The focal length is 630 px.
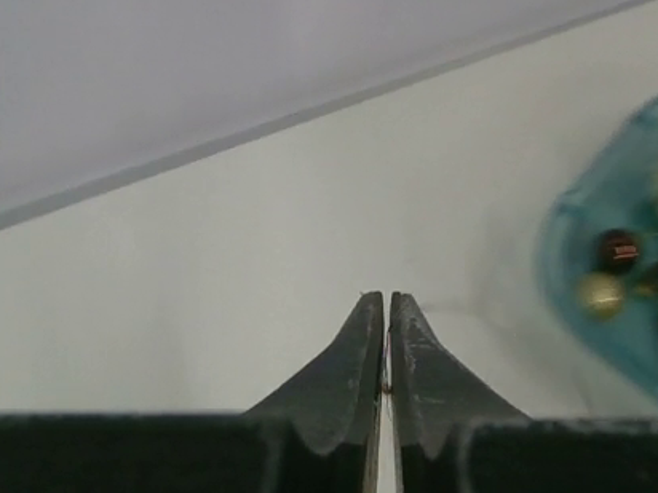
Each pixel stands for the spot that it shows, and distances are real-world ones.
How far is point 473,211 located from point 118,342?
1.034ft

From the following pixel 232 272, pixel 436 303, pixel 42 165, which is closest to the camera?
pixel 436 303

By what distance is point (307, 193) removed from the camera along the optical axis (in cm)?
56.9

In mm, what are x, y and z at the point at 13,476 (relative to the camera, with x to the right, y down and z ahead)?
(-17, 12, 35)

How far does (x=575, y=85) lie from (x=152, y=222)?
41.6 cm

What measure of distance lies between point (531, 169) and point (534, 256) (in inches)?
3.38

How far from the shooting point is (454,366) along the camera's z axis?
0.324 feet

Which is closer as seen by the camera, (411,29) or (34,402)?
(34,402)

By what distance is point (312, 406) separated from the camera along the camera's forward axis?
0.274 feet

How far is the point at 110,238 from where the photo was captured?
58.7 cm

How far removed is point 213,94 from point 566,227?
0.338 meters

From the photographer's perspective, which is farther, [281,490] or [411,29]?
[411,29]

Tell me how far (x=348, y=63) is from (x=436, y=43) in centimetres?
9.0

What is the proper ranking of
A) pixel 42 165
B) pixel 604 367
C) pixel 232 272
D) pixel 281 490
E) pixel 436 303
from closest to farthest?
pixel 281 490, pixel 604 367, pixel 436 303, pixel 232 272, pixel 42 165

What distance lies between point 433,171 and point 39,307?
14.32 inches

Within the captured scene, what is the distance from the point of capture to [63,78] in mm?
525

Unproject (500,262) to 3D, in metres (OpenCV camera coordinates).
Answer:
(0.140, 0.013, 0.499)

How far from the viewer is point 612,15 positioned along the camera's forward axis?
1.980 ft

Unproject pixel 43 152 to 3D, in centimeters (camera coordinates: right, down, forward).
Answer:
(-25.5, -8.5, 58.7)

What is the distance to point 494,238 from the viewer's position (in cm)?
51.0

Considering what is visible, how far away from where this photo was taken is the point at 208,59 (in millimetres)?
546

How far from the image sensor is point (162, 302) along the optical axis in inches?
21.43

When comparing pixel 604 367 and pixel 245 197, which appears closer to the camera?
pixel 604 367
